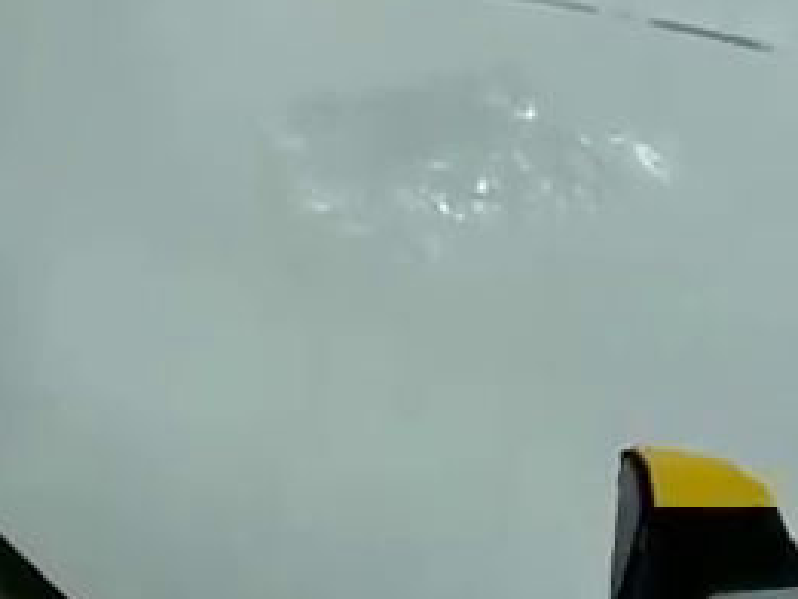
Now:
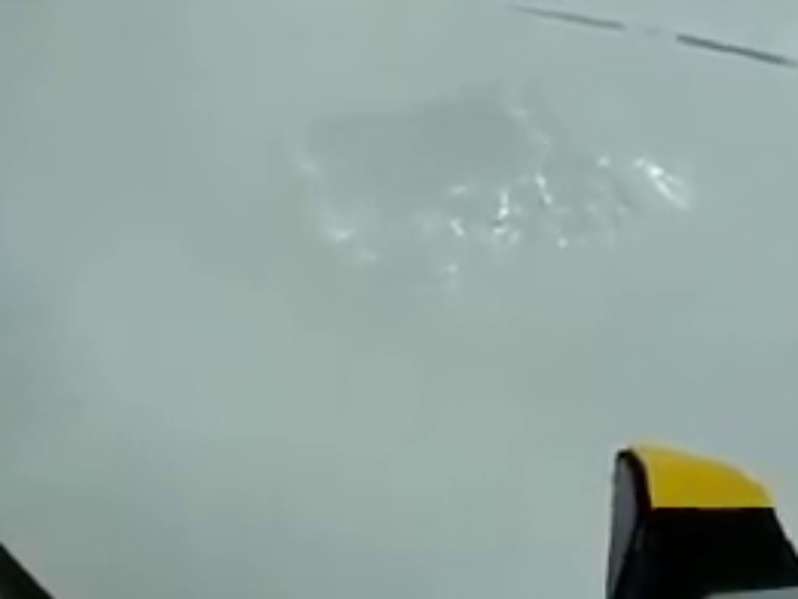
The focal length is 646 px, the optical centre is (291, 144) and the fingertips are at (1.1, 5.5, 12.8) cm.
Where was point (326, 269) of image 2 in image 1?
[307, 253]
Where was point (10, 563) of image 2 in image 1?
out of view
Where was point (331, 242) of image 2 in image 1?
[313, 217]
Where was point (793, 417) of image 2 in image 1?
[777, 399]
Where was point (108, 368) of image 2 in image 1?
[91, 349]
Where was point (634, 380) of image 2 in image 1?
[618, 362]
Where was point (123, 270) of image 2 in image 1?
[104, 249]
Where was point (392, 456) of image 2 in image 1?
[381, 437]
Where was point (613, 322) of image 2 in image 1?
[597, 301]
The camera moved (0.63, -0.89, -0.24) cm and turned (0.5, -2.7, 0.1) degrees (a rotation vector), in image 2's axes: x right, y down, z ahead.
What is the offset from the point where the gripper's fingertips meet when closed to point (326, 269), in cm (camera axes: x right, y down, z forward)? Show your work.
Same point in image 1: (307, 253)
Lens distortion: too large to triangulate
Estimated depth ≈ 31.5 cm
Right of the camera = (x - centre x) * depth / focal length = (326 - 291) * 31.5 / 646 = 1.7 cm
Down from the camera = (y - centre y) * depth / focal length = (269 - 144) * 31.5 / 646 = 6.1 cm
Offset = (right, down, depth) - fingertips = (1.7, 6.1, 31.5) - (1.1, 5.5, 12.8) = (0.6, 0.6, 18.7) cm
Between the fingers? no
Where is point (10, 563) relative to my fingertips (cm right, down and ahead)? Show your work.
Same point in image 1: out of view, so can't triangulate
Estimated depth ≈ 19.0 cm
Right of the camera ≈ -10.7 cm
Down from the camera ≈ 16.0 cm
Offset = (right, down, depth) - fingertips = (-10.7, 16.0, 19.0) - (1.1, 5.5, 12.8) = (-11.8, 10.5, 6.2) cm
Between the fingers? no
